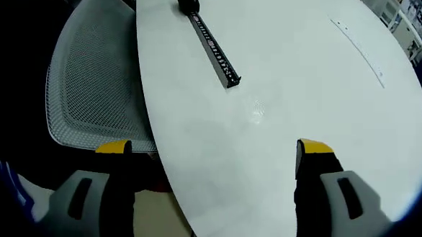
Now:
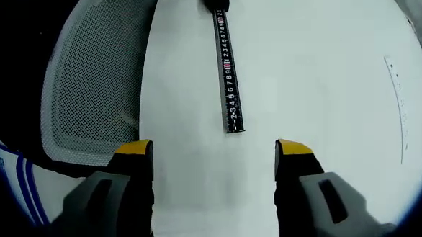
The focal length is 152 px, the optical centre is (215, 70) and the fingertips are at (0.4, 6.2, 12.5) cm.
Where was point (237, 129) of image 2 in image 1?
[234, 81]
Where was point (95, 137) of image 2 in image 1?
[104, 123]
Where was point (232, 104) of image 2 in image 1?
[224, 65]
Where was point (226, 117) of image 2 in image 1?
[223, 74]
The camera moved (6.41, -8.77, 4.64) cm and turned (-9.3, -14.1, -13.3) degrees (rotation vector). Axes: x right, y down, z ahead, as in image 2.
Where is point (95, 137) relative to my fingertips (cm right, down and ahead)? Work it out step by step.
Same point in image 1: (104, 123)
Lens distortion: too large to triangulate
Estimated depth ~ 16.0 cm
Right of the camera ~ -18.2 cm
Down from the camera ~ 10.1 cm
Offset = (right, down, depth) - fingertips = (-18.2, 10.1, 16.0) - (0.4, 6.2, 12.5) = (-18.6, 3.9, 3.5) cm
Is that point where the fingertips would close? no
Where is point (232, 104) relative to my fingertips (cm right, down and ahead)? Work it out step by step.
Same point in image 1: (224, 65)
Lens distortion: small
With the camera's turn undone = (224, 65) rotated by (9.3, 14.1, 13.3) degrees = (267, 46)
Disparity in y = 46 - 104 = -58 px
Pixels from centre = 46 - 70 = -24 px
Depth = (focal length * move down - pixels from centre * move ahead) / disparity = (152 * (-8.77) - (-24) * 4.64) / (-58) = (-1333.04 - (-111.36)) / (-58) = -1221.68 / (-58) = 21.1 cm
Right of the camera = (x - centre x) * depth / focal length = (232 - 215) * 21.1 / 152 = 2.4 cm
Down from the camera = (y - centre y) * depth / focal length = (104 - 70) * 21.1 / 152 = 4.7 cm
Offset = (right, down, depth) - fingertips = (2.4, 4.7, 21.1) - (0.4, 6.2, 12.5) = (2.0, -1.5, 8.6) cm
Is that point where the fingertips would close? no
